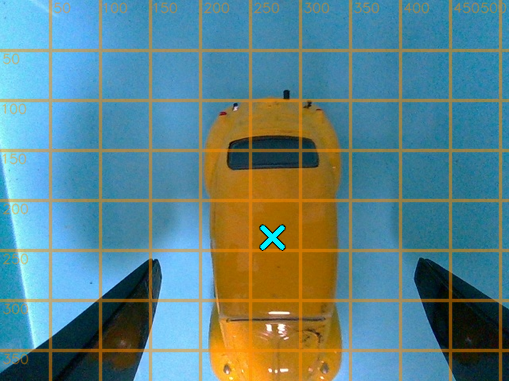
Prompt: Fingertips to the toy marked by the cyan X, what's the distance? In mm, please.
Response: Approx. 24 millimetres

